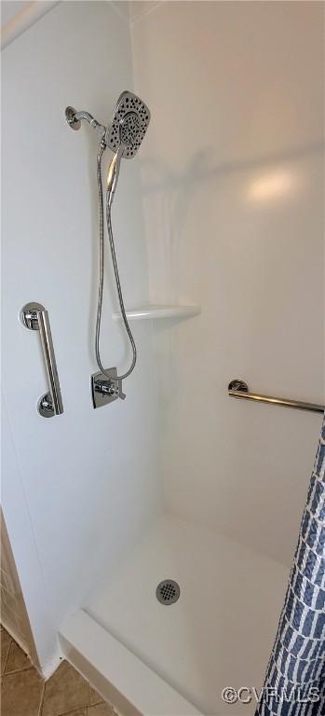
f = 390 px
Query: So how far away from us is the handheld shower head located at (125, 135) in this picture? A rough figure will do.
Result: about 104 centimeters
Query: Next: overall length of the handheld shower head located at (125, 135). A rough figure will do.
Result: about 30 centimeters
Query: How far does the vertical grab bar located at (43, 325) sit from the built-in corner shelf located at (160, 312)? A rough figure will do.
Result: about 40 centimeters
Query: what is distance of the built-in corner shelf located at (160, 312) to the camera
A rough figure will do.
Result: about 126 centimeters
